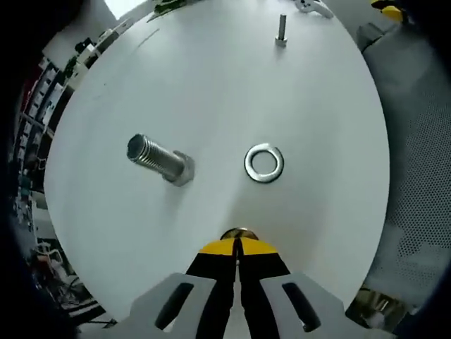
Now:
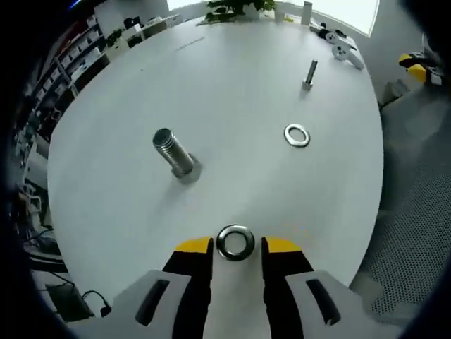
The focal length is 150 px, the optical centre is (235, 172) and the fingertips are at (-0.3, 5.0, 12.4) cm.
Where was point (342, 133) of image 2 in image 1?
[331, 83]
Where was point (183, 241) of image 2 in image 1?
[206, 243]
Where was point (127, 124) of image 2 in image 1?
[106, 143]
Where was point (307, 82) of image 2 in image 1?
[280, 39]
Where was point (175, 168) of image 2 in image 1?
[164, 174]
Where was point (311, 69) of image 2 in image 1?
[281, 24]
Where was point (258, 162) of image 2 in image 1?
[251, 139]
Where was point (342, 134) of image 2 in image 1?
[331, 85]
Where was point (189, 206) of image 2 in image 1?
[190, 210]
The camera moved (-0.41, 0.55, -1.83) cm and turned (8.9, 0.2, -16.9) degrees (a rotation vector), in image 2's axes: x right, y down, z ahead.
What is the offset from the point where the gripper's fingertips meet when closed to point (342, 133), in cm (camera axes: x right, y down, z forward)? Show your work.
Match in image 1: (331, 83)
Lens distortion: too large to triangulate
Depth by eye ~ 17.7 cm
Right of the camera ~ 16.2 cm
Down from the camera ~ -5.9 cm
Offset = (right, down, depth) - fingertips = (16.2, -5.9, 17.7) - (-0.3, 5.0, 12.4) = (16.5, -10.9, 5.3) cm
If I closed now, would that point be between the fingertips? no
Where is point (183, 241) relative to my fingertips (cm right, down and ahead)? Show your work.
Match in image 1: (206, 243)
Lens distortion: too large to triangulate
Depth by eye ~ 13.4 cm
Right of the camera ~ -5.3 cm
Down from the camera ~ 7.0 cm
Offset = (right, down, depth) - fingertips = (-5.3, 7.0, 13.4) - (-0.3, 5.0, 12.4) = (-5.0, 2.0, 1.0) cm
If I closed now, would that point be between the fingertips? no
